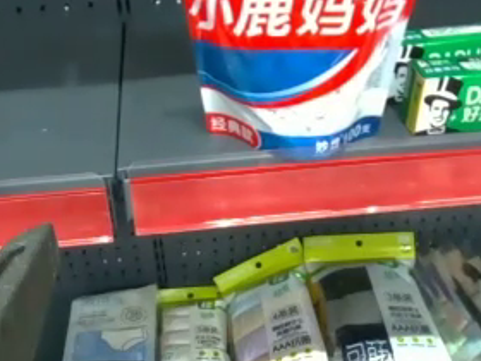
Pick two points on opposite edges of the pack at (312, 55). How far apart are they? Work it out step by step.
True size ≈ 12.5 cm
Edge pixels: (194, 55), (397, 55)
Size in pixels = 397 − 194 = 203 px
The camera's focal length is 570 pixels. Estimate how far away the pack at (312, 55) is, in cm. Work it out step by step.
Distance = focal length × true size / size in pixels = 570 × 12.5 / 203 = 35.1 cm
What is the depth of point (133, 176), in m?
0.373
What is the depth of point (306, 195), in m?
0.381
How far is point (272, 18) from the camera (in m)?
0.325
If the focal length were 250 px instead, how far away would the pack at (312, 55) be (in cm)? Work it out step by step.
Distance = focal length × true size / size in pixels = 250 × 12.5 / 203 = 15.4 cm
